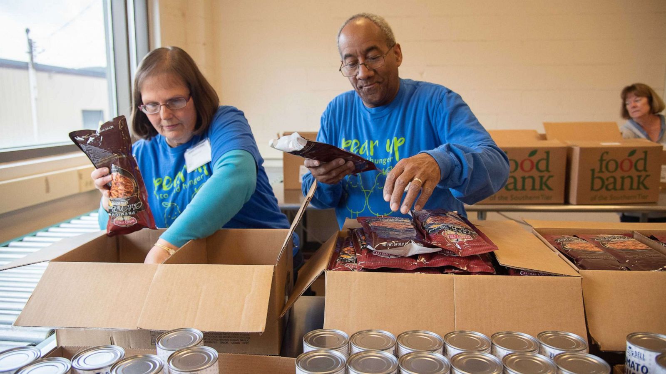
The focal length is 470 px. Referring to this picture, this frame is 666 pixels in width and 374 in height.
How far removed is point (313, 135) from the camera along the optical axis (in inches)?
121

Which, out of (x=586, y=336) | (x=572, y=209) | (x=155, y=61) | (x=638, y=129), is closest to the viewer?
(x=586, y=336)

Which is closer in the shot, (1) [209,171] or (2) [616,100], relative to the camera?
(1) [209,171]

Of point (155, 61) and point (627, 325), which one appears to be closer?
point (627, 325)

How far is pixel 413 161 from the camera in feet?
3.67

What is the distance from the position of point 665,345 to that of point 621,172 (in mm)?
2402

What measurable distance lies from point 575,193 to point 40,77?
305cm

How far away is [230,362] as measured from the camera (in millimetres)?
861

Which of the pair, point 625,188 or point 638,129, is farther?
point 638,129

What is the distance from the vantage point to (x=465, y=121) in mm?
1486

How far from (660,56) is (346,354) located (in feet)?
14.3

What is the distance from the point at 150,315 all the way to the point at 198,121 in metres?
0.88

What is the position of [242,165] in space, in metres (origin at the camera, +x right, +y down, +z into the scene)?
(-0.28, -0.07, 1.45)

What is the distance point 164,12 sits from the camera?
3443 millimetres

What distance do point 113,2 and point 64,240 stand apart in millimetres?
2403

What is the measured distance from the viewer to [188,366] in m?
0.67

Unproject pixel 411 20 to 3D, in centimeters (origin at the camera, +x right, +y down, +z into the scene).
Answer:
(66, -140, 397)

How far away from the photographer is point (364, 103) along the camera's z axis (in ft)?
5.59

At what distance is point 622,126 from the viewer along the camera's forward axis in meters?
3.74

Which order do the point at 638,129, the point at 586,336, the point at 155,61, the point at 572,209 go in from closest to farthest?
the point at 586,336, the point at 155,61, the point at 572,209, the point at 638,129

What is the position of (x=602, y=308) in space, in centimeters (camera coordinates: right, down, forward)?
(52, 23, 91)

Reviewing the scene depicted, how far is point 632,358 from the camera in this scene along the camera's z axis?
2.27 feet

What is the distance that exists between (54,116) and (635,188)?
11.0 ft
